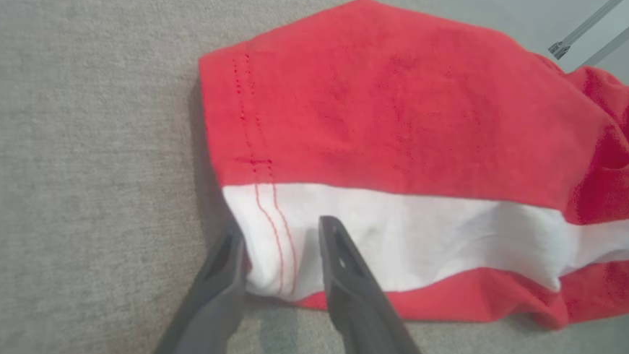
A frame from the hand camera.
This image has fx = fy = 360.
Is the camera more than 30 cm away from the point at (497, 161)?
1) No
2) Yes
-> 1
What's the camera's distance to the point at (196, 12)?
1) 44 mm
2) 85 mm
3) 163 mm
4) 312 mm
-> 3
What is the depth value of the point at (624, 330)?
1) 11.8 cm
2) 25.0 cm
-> 2
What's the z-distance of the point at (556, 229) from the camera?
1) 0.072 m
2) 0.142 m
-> 2
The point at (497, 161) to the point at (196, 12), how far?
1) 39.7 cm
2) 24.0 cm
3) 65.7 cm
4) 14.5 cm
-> 4
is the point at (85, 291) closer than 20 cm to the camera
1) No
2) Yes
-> 2
